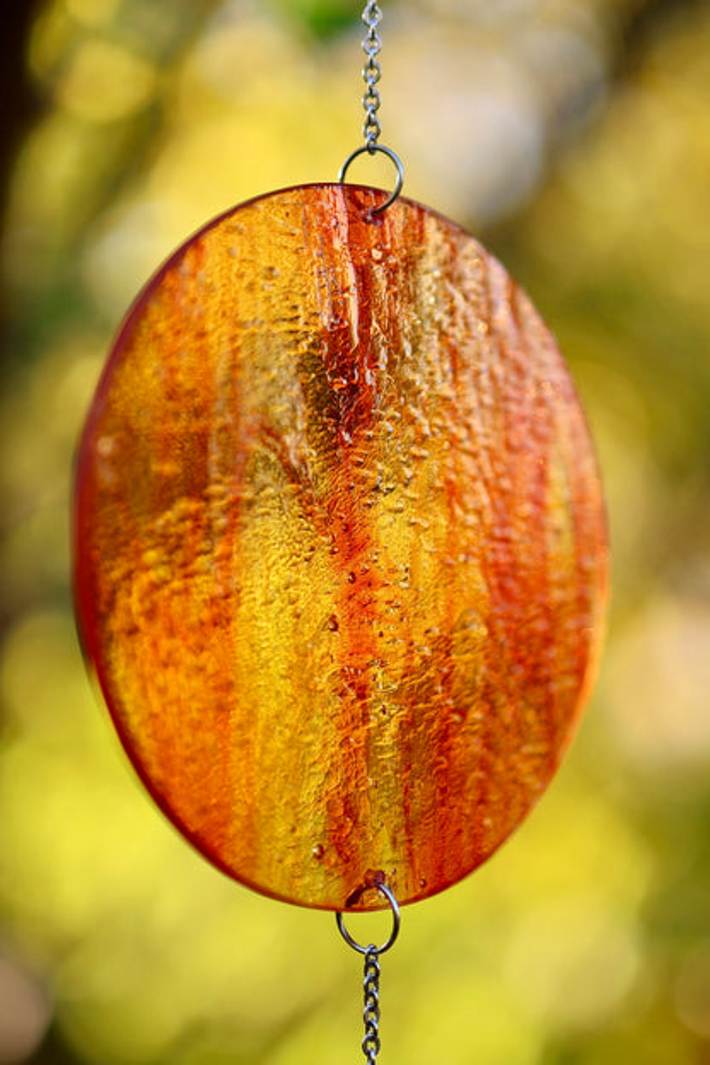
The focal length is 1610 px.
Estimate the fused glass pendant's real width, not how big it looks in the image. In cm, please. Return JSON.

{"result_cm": 7.3}

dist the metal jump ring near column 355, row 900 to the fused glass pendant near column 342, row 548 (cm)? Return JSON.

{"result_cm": 4.9}

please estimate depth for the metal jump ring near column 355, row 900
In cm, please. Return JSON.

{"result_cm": 22.3}

